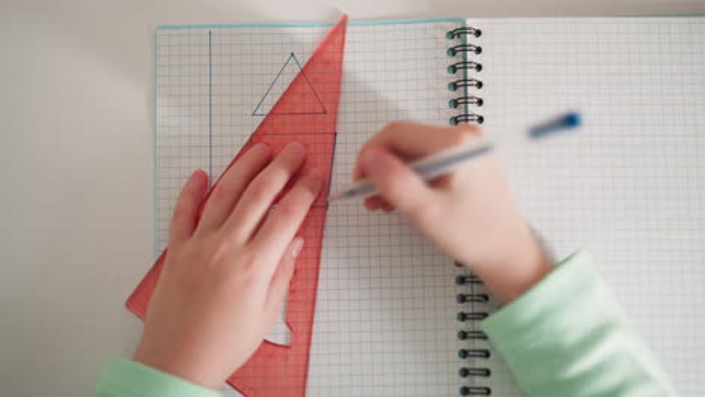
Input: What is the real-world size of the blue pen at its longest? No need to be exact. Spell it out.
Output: one hundred thirty-two millimetres
